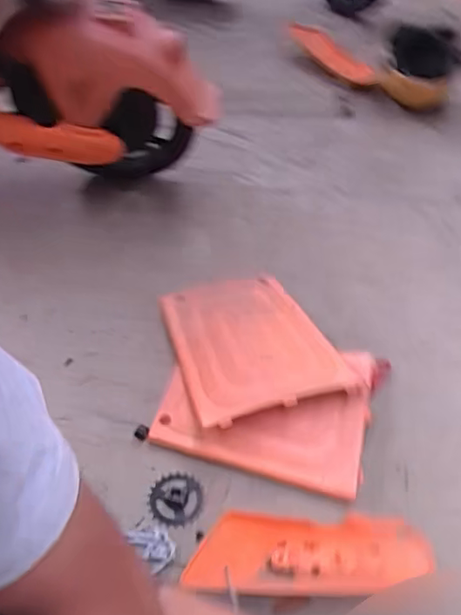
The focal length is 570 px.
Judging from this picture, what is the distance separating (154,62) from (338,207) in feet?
1.75

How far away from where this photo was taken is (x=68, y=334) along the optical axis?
1.08 m

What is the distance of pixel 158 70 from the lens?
3.381 feet

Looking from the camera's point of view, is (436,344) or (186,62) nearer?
(186,62)

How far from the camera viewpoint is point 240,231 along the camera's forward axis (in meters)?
1.26

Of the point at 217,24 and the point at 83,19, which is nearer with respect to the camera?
the point at 83,19

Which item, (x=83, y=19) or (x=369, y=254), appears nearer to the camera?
(x=83, y=19)

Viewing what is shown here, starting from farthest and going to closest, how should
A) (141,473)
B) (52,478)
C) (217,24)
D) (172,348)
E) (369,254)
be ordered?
(217,24), (369,254), (172,348), (141,473), (52,478)

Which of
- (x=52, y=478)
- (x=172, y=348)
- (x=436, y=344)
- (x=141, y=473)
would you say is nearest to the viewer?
(x=52, y=478)

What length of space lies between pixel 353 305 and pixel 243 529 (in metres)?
0.54

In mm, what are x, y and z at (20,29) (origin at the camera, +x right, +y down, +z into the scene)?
(-347, -458, 975)

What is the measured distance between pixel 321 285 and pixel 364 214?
27.1 centimetres

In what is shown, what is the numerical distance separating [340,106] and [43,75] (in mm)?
830

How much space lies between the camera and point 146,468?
0.89m

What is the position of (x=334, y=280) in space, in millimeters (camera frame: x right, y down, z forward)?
(215, -56, 1181)

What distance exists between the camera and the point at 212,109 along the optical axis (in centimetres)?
114.8

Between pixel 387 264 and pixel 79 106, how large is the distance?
2.298 ft

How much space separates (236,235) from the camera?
4.081ft

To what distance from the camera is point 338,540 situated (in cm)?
80.6

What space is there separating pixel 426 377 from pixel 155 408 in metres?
0.54

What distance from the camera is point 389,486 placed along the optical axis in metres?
0.94

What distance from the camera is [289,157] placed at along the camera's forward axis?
4.642 feet

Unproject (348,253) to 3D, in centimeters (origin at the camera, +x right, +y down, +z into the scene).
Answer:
(25.7, -11.6, 124.7)
